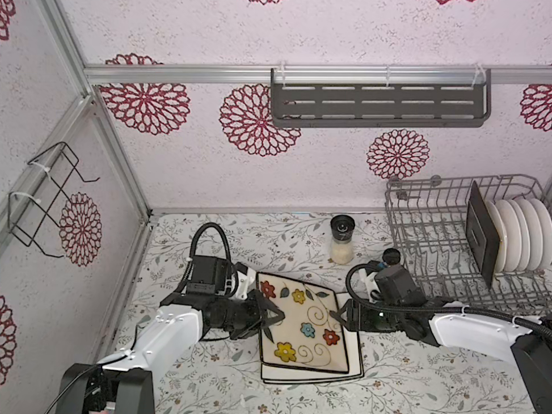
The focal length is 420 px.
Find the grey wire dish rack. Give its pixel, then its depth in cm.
(427, 213), 123.4 cm
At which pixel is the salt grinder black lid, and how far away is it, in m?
(343, 226), 1.042 m
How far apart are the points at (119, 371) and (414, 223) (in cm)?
90.7
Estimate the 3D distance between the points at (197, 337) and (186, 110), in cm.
63.3
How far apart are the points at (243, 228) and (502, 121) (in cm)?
74.0
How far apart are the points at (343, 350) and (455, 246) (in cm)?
45.5
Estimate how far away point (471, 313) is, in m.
0.63
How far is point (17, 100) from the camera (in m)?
0.77
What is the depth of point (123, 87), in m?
0.98
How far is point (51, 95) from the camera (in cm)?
86.7
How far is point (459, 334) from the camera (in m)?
0.64
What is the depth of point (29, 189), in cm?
75.6
